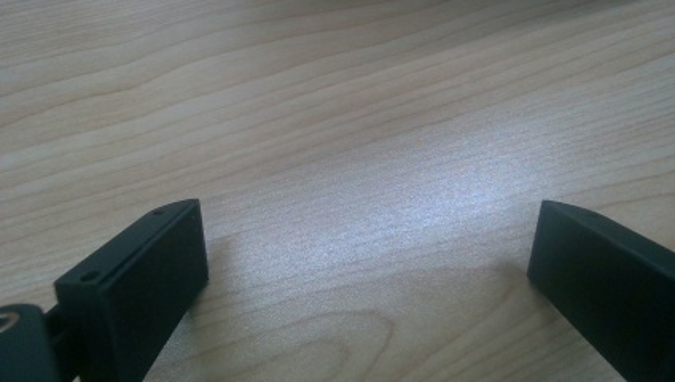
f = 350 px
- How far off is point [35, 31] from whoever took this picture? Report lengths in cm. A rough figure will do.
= 19
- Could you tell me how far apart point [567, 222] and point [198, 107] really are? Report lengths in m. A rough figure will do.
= 0.15
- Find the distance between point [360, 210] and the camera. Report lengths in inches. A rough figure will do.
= 6
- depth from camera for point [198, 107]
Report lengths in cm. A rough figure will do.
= 16
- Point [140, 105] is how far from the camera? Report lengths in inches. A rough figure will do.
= 6
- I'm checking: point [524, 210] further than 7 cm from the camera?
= yes
